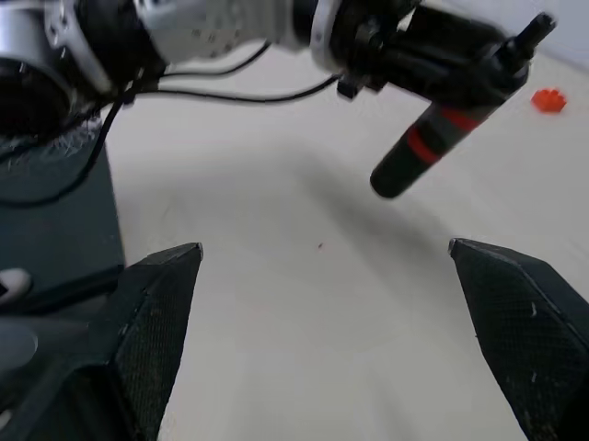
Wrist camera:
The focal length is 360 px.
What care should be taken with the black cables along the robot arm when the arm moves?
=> Keep them clear of the moving joints so they don't snag or get pinched.
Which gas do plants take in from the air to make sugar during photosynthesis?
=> Carbon dioxide
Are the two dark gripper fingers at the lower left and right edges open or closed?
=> Open, wide apart
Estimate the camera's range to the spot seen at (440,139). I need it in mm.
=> 235 mm
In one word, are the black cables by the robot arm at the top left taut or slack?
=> Slack
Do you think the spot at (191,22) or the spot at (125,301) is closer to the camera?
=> the spot at (125,301)
